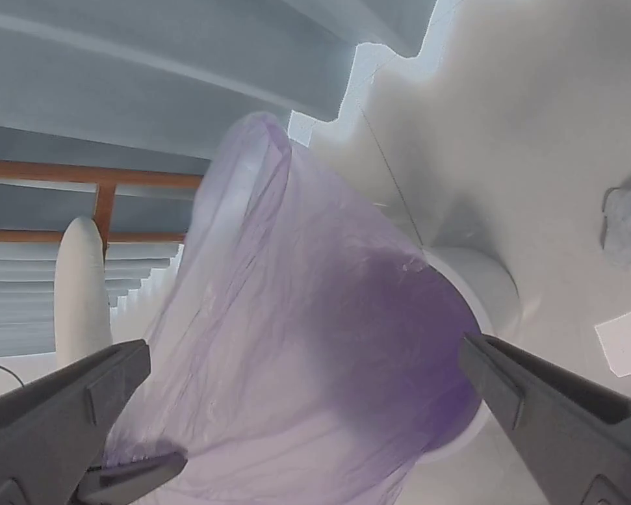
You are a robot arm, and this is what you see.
What is the depth value of pixel 299,129 (mm)? Return JSON. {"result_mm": 750}
In the actual world, pixel 299,129 is how far from pixel 21,119 (mm)? Return JSON. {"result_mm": 563}
Is pixel 21,119 further away from the camera than pixel 416,19? Return JSON. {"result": false}
